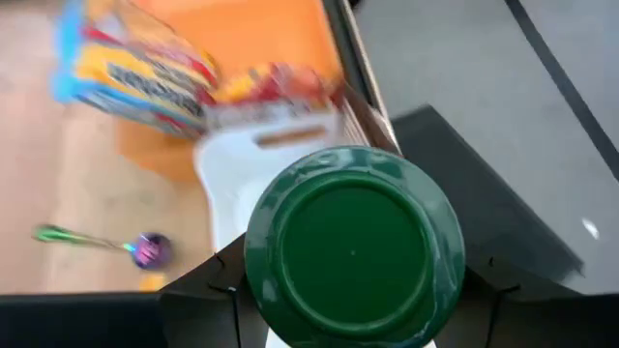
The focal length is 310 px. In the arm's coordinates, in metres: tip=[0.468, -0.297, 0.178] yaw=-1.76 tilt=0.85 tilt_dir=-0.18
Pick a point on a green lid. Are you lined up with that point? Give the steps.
Green lid: at (353, 247)
Going straight down, the gripper lands at: (341, 228)
Gap right in the image ≈ -0.003 m
Gap up in the image ≈ -0.019 m
Image right, in the arm's axes = (cos(yaw), sin(yaw)) = (cos(-1.76), sin(-1.76)) = (-0.188, -0.982)
Image up, in the arm's axes = (-sin(yaw), cos(yaw)) = (0.982, -0.188)
Move = gap right · image right + gap up · image up = -0.003 · (-0.188, -0.982) + (-0.019) · (0.982, -0.188) = (-0.018, 0.007) m
Goal = tip + move = (0.468, -0.297) + (-0.018, 0.007) = (0.450, -0.290) m
Length of the move = √((-0.018)² + 0.007²) = 0.019 m
Lined up (within 0.02 m)? 0.019 < 0.02, so yes
